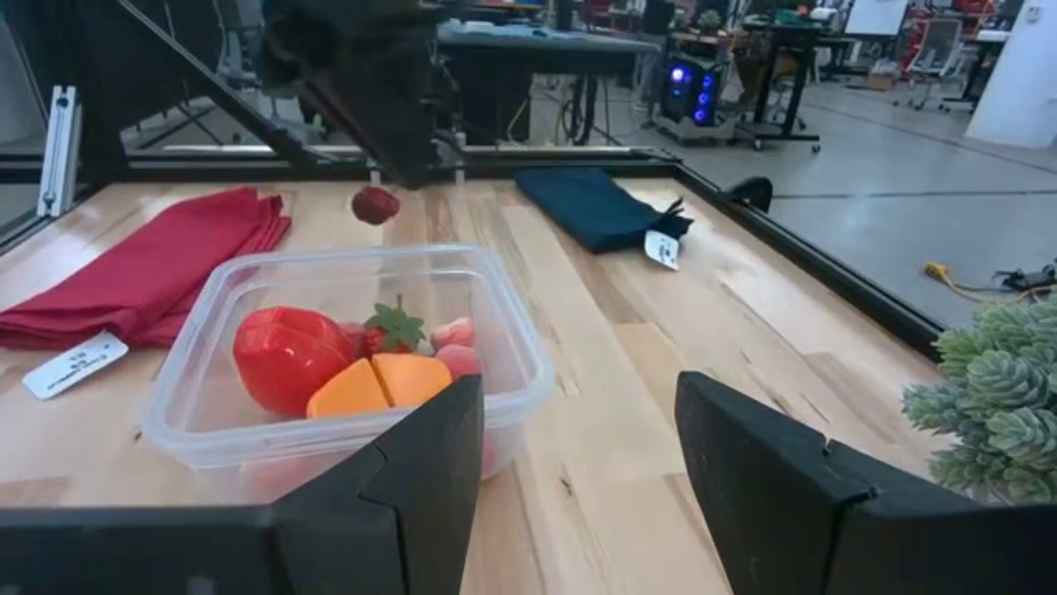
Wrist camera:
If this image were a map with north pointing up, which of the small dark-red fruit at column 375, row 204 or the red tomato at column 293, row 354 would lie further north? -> the small dark-red fruit
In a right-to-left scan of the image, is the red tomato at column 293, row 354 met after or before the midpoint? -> after
